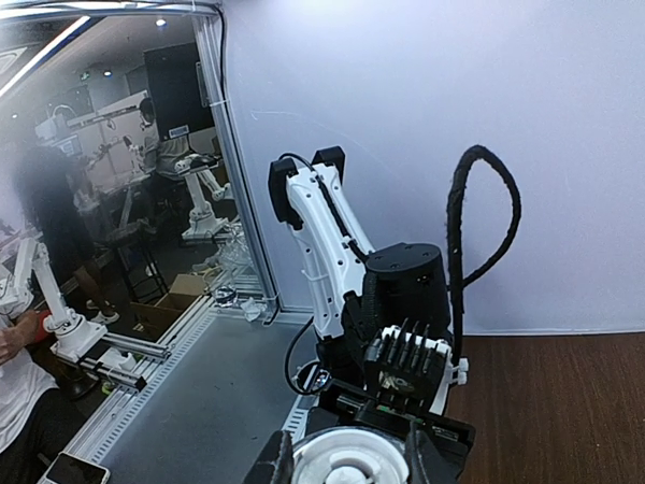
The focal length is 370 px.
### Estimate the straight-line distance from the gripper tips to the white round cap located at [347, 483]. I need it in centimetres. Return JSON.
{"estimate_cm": 1.4}

